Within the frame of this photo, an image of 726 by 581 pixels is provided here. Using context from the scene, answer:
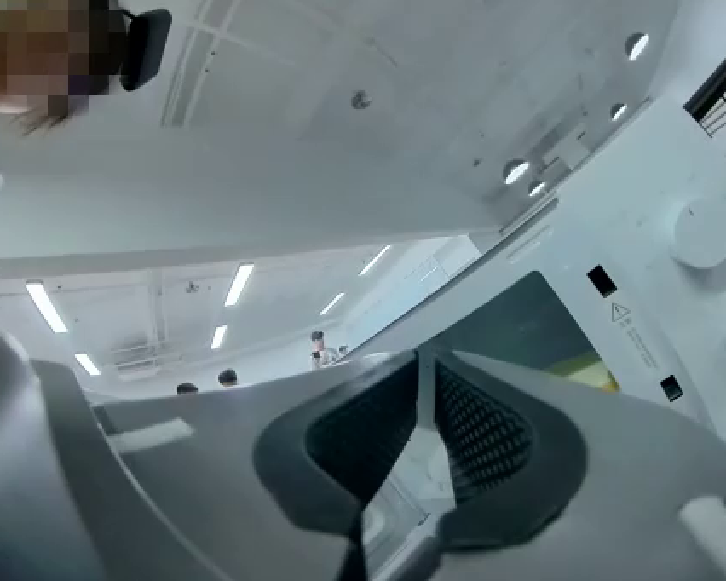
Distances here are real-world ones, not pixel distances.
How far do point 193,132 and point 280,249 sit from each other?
135.1 cm

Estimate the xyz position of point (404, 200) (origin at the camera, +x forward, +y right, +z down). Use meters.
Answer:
(3.511, 0.573, -1.287)

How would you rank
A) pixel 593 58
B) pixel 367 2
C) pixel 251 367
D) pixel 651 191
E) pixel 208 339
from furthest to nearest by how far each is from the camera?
pixel 251 367 → pixel 208 339 → pixel 593 58 → pixel 367 2 → pixel 651 191

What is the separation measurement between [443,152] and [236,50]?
3303 millimetres

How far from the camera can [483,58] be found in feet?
7.417

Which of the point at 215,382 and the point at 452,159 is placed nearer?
the point at 452,159

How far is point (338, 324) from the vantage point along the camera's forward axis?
7.115 meters

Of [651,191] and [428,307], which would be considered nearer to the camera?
[651,191]

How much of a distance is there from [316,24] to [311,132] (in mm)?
1193

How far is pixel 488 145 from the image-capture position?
3863 millimetres

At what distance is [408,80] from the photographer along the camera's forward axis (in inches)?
94.06

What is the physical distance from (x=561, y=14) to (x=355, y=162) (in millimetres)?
3900

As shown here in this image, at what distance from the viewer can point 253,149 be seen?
2289 mm

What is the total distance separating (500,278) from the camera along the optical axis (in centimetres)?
18.2

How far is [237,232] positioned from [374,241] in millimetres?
1535

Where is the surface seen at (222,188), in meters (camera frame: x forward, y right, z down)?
(1.977, -1.195, -0.777)

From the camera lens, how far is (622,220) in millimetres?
94

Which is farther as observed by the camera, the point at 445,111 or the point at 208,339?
the point at 208,339

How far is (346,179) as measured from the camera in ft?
9.715

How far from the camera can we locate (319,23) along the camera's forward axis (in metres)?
1.588

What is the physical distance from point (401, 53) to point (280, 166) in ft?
5.996

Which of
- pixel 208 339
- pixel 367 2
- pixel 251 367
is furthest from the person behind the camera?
pixel 251 367

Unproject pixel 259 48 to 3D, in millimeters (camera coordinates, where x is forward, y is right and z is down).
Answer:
(1613, -1029, -1968)
